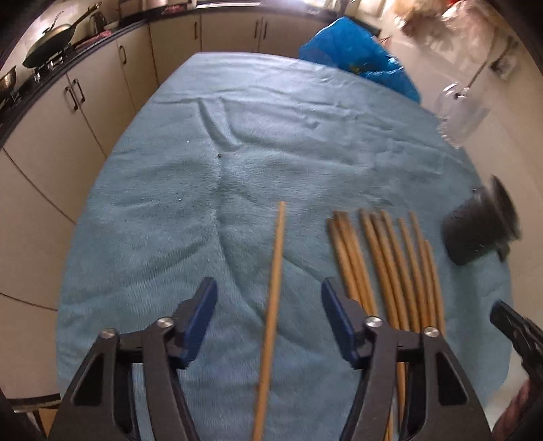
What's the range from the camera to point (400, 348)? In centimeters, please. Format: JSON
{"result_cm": 6.1}
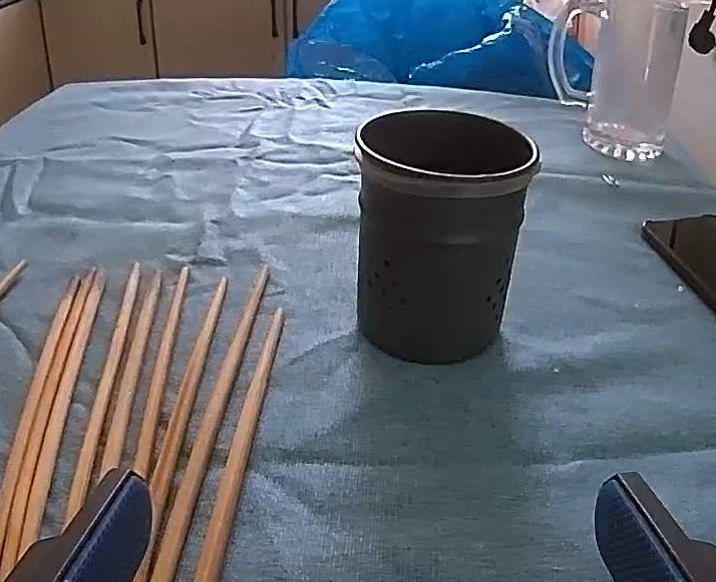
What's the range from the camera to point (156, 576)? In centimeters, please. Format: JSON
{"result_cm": 18.9}
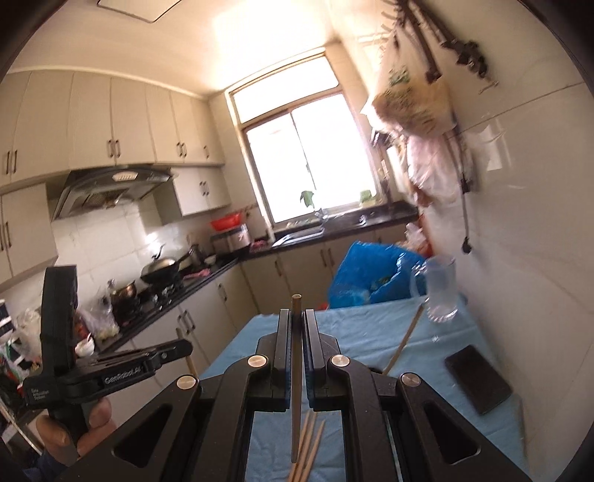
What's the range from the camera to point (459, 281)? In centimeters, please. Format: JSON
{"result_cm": 75.6}
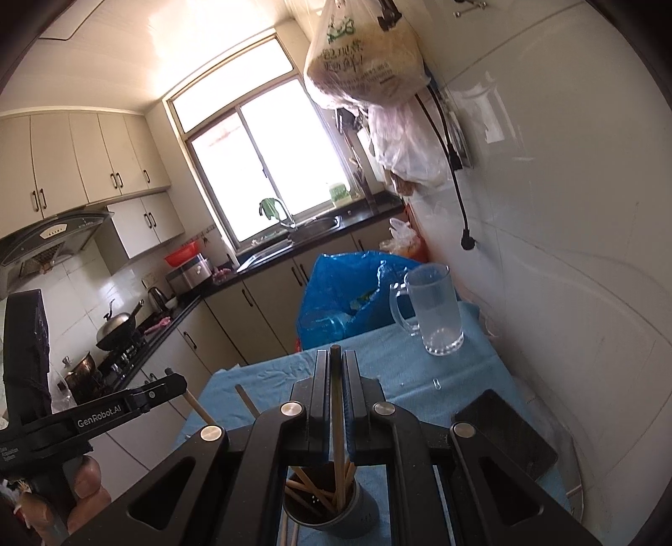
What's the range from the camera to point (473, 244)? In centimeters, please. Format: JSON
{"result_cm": 56.2}
